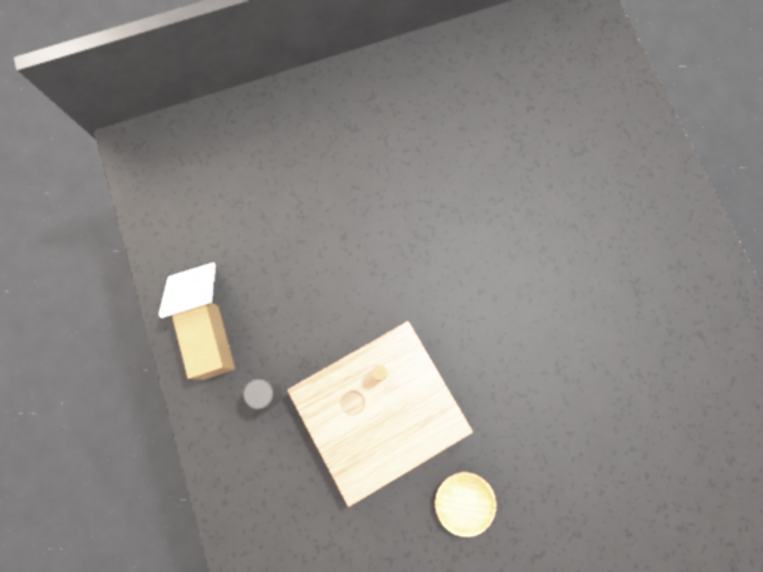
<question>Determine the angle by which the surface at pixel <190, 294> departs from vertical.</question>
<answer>44°</answer>
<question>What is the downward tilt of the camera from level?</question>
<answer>79°</answer>
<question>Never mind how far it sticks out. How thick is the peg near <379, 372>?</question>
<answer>2.0 cm</answer>
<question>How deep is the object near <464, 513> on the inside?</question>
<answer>2.2 cm</answer>
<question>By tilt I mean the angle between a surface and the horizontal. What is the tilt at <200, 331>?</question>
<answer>0°</answer>
